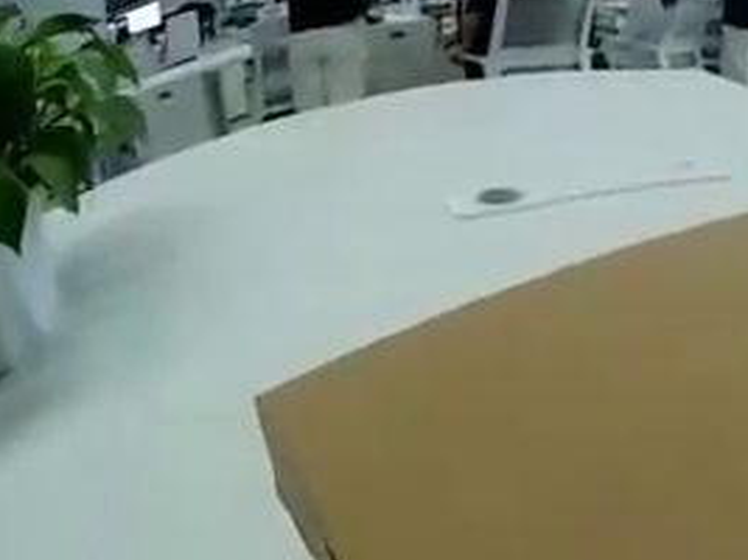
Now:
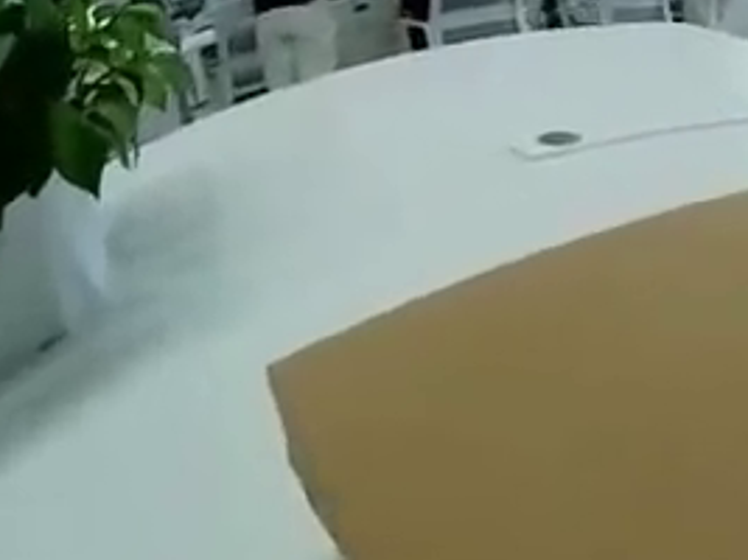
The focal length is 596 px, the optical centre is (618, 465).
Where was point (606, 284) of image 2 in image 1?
[335, 420]
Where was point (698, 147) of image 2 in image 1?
[658, 206]
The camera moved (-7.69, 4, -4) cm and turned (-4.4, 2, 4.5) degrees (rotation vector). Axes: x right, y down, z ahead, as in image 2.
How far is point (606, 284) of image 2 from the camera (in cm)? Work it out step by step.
Same point in image 1: (335, 420)
Lens distortion: too large to triangulate
Depth by eye ≈ 18.0 cm
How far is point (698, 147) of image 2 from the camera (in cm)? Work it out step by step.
Same point in image 1: (658, 206)
Lens distortion: too large to triangulate
Depth by eye ≈ 49.9 cm
